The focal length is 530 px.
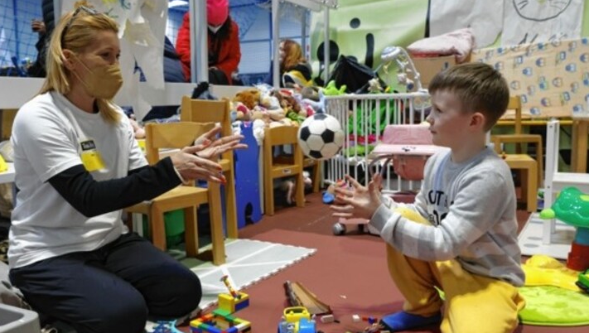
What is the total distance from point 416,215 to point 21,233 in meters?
1.23

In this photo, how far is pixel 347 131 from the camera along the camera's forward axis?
13.1 ft

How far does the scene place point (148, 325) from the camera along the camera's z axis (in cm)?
173

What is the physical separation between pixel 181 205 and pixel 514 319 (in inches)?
54.8

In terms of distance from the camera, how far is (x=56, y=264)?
1.61 m

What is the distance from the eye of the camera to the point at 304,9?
17.0 feet

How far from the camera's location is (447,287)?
4.92ft

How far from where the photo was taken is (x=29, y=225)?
1633 millimetres

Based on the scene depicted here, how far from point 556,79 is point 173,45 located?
3.12m

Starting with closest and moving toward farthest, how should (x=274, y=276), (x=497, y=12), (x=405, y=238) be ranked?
(x=405, y=238) → (x=274, y=276) → (x=497, y=12)

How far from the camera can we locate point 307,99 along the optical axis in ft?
13.9

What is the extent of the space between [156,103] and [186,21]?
859mm

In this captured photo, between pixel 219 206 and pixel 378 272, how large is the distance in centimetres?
79

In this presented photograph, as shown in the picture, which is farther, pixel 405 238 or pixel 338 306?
pixel 338 306

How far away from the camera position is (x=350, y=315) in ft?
5.85

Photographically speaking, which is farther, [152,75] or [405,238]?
[152,75]

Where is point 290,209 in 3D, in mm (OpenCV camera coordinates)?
(-28, 291, 3590)

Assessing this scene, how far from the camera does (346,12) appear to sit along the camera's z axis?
18.3ft

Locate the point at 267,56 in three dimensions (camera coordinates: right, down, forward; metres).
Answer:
(-0.27, -1.09, 5.23)

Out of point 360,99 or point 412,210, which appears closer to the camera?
point 412,210

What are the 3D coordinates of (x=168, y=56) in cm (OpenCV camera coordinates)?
(-83, -72, 347)

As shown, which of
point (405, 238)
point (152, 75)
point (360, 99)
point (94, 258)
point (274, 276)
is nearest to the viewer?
point (405, 238)

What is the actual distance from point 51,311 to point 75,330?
109 millimetres
